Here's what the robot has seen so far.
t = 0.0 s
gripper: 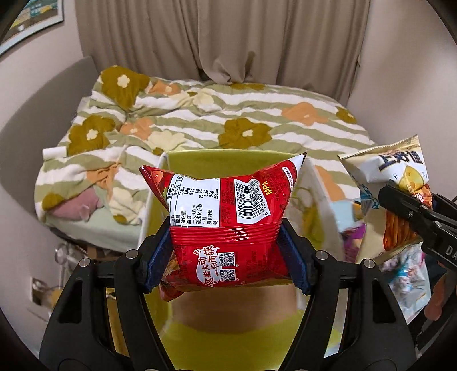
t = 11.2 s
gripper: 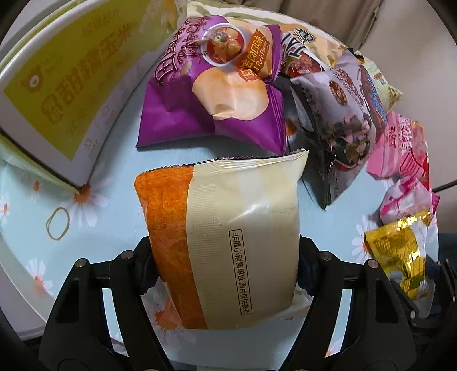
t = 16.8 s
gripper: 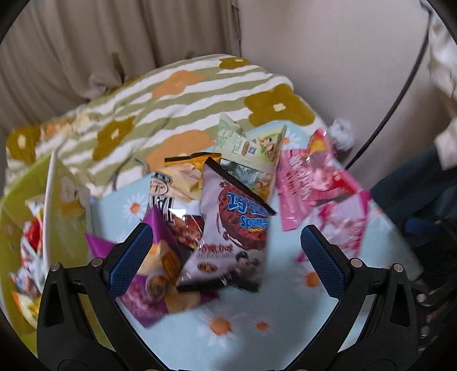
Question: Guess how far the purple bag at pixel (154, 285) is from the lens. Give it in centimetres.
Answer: 12.8

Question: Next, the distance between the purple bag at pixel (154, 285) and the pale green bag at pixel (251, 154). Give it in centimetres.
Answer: 17.4

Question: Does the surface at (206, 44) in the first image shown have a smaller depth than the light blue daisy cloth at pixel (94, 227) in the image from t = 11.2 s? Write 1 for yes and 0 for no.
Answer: 0

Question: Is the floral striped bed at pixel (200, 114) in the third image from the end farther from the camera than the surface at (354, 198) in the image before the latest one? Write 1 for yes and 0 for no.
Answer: 1

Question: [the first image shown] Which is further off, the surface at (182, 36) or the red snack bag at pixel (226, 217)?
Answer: surface at (182, 36)

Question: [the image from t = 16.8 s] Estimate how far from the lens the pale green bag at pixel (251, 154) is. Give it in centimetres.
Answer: 20.2

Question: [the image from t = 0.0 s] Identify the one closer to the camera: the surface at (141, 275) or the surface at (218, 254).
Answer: surface at (141, 275)

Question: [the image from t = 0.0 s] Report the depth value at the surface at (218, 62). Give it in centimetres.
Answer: 87.6

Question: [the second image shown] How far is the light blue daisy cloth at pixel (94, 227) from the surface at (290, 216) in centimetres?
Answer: 13.2

